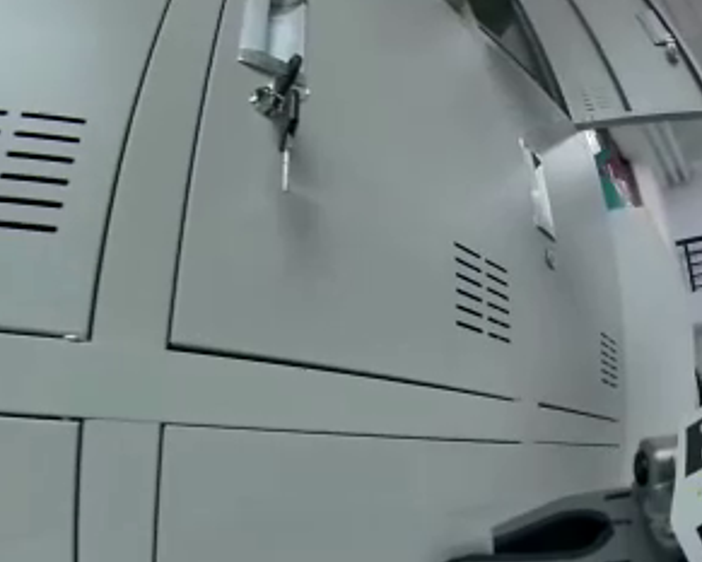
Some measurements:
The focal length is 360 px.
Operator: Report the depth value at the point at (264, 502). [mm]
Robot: Its depth is about 132 mm.
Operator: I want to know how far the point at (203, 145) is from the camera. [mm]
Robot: Around 171 mm.
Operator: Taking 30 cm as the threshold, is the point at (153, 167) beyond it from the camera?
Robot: no
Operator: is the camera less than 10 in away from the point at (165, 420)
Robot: yes
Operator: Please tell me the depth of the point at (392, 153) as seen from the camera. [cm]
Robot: 25 cm from the camera.
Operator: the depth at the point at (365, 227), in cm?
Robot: 22 cm, roughly.
